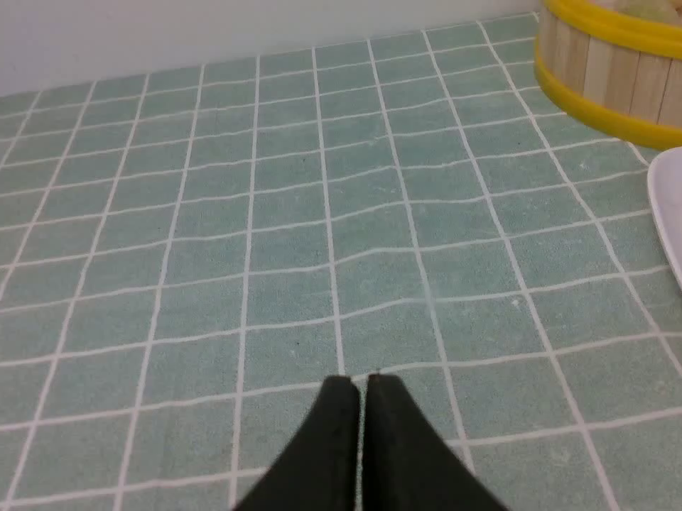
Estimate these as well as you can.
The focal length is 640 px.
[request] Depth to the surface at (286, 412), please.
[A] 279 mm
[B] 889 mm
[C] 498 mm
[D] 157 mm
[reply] [A]
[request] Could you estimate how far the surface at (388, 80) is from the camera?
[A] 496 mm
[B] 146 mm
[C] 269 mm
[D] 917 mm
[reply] [A]
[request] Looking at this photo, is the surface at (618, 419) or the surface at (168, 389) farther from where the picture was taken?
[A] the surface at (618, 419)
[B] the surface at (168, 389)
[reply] [B]
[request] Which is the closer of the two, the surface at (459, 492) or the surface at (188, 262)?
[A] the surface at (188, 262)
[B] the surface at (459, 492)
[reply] [B]
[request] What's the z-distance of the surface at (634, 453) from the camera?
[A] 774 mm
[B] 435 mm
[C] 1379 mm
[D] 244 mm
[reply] [D]
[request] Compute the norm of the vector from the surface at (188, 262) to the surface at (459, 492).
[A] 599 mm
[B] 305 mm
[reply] [B]
